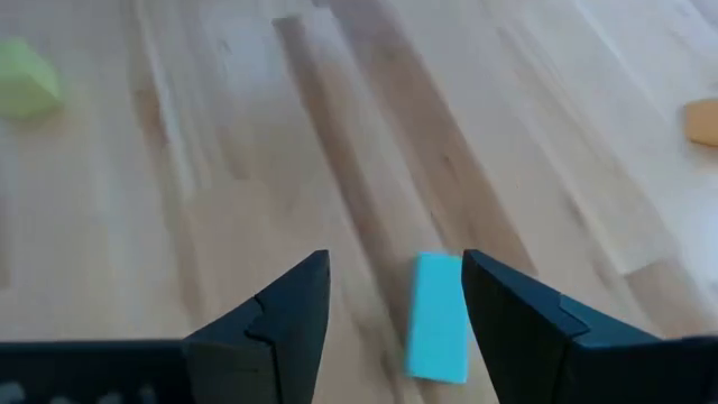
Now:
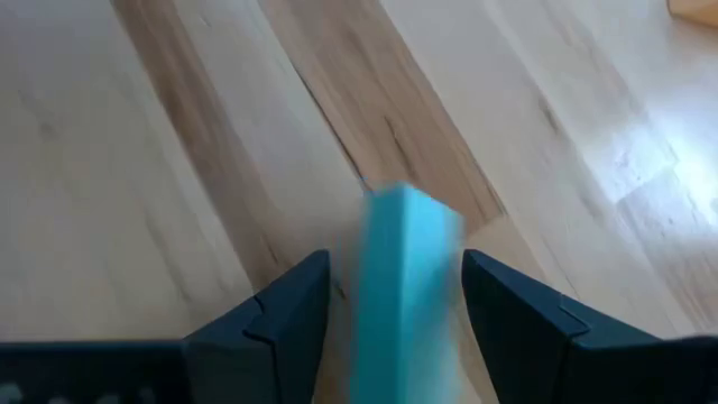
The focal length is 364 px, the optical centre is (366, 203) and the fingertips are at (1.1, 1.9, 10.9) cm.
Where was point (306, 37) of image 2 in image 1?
[420, 160]
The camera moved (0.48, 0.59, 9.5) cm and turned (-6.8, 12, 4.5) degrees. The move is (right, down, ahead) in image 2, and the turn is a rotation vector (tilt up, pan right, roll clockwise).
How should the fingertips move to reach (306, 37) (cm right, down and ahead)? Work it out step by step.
Match in image 1: (420, 160)
Lens distortion: small
With the camera's turn undone = (420, 160) rotated by (6.8, -12, -4.5) degrees = (338, 115)
Parallax in y = 115 - 37 = 78 px
Pixels from centre = 115 - 203 = -88 px
Depth = (focal length × move down - pixels from centre × move ahead) / parallax = (364 × 0.59 - (-88) × 9.5) / 78 = (214.76 - (-836)) / 78 = 1050.76 / 78 = 13.5 cm
Right of the camera = (x - centre x) × depth / focal length = (306 - 366) × 13.5 / 364 = -2.2 cm
Down from the camera = (y - centre y) × depth / focal length = (37 - 203) × 13.5 / 364 = -6.2 cm
Offset = (right, down, depth) - fingertips = (-2.2, -6.2, 13.5) - (1.1, 1.9, 10.9) = (-3.3, -8.1, 2.6) cm
Between the fingers? no
